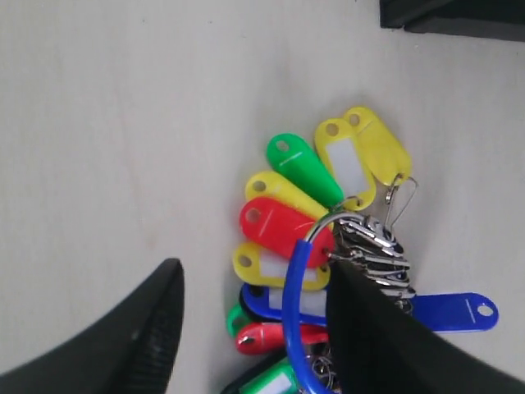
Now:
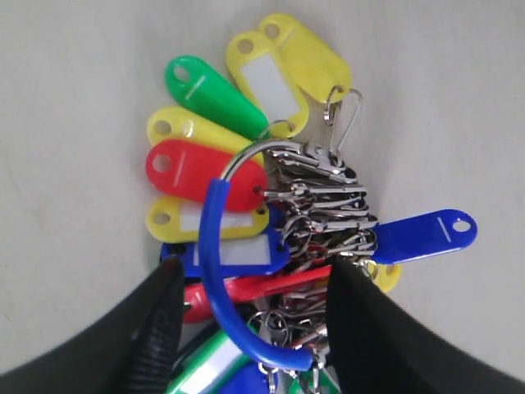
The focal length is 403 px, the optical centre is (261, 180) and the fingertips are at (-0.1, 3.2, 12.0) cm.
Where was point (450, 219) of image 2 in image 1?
[476, 302]
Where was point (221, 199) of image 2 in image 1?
[305, 258]
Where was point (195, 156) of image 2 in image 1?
[280, 214]
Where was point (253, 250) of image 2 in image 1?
[314, 303]
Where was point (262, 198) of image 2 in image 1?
[327, 258]
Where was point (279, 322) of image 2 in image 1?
[321, 368]
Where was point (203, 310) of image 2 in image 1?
[263, 345]
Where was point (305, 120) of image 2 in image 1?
[372, 198]
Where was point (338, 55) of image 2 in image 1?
[403, 147]
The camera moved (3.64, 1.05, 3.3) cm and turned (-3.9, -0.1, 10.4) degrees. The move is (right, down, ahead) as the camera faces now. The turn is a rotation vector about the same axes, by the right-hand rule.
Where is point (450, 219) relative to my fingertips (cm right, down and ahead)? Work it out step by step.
Same point in image 1: (476, 302)
Lens distortion: small
Corrected for the turn = (476, 302) rotated by (3.9, 0.1, -10.4) degrees = (490, 233)
Disparity in x = 490 − 450 = 40 px
Pixels from centre = 490 − 261 = 229 px
Depth = (focal length × move right − pixels from centre × move ahead) ÷ disparity = (403 × 3.64 − 229 × 3.3) ÷ 40 = (1466.92 − 755.7) ÷ 40 = 711.22 ÷ 40 = 17.8 cm
Right of the camera = (x − centre x) × depth ÷ focal length = (450 − 261) × 17.8 ÷ 403 = 8.3 cm
Down from the camera = (y − centre y) × depth ÷ focal length = (219 − 180) × 17.8 ÷ 403 = 1.7 cm
From the fingertips = (right, down, depth) − fingertips = (8.3, 1.7, 17.8) − (-0.1, 3.2, 12.0) = (8.4, -1.5, 5.8) cm
Between the fingers? no
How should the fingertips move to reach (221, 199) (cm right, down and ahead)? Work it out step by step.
Same point in image 1: (305, 258)
Lens distortion: small
Corrected for the turn = (305, 258) rotated by (3.9, 0.1, -10.4) degrees = (316, 221)
Disparity in x = 316 − 221 = 95 px
Pixels from centre = 316 − 261 = 55 px
Depth = (focal length × move right − pixels from centre × move ahead) ÷ disparity = (403 × 3.64 − 55 × 3.3) ÷ 95 = (1466.92 − 181.5) ÷ 95 = 1285.42 ÷ 95 = 13.5 cm
Right of the camera = (x − centre x) × depth ÷ focal length = (221 − 261) × 13.5 ÷ 403 = -1.3 cm
Down from the camera = (y − centre y) × depth ÷ focal length = (199 − 180) × 13.5 ÷ 403 = 0.6 cm
From the fingertips = (right, down, depth) − fingertips = (-1.3, 0.6, 13.5) − (-0.1, 3.2, 12.0) = (-1.2, -2.6, 1.5) cm
Between the fingers? no
